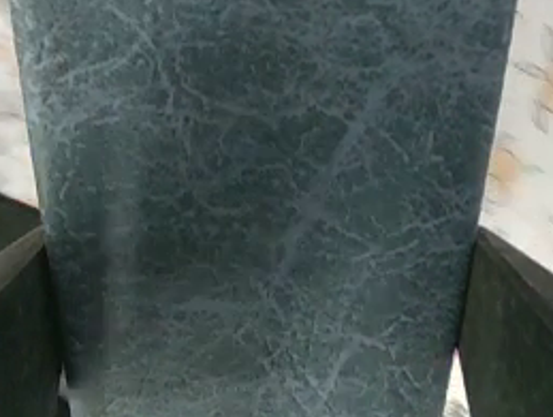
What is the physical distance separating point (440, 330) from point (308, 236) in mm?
30

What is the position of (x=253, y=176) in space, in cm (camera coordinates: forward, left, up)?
(11.7, 0.3, 0.5)

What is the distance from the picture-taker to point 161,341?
0.439 ft

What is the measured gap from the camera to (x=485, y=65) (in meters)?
0.111

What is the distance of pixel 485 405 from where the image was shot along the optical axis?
124 millimetres

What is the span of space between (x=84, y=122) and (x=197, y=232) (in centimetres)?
2.3

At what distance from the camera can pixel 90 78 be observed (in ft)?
0.350

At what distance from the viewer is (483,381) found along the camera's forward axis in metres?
0.125

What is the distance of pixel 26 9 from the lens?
10.2 centimetres

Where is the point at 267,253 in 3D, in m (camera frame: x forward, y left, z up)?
(0.125, 0.001, -0.006)

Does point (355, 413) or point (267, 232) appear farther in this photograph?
point (355, 413)

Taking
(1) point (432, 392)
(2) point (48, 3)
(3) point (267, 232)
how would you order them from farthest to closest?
(1) point (432, 392), (3) point (267, 232), (2) point (48, 3)

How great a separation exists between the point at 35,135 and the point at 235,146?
0.090ft

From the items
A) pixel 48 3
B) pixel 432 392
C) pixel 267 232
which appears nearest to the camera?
pixel 48 3

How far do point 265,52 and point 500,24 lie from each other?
0.031m

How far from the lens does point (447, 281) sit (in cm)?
13.2

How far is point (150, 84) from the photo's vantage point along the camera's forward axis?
0.354ft

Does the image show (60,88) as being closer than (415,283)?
Yes

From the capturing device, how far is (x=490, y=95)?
0.114 m

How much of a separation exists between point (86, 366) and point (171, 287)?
0.071 ft

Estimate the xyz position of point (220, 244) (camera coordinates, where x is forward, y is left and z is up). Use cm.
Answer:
(12.4, 0.8, -0.5)

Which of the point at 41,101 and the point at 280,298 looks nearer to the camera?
the point at 41,101

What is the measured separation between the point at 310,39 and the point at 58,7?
0.104 feet
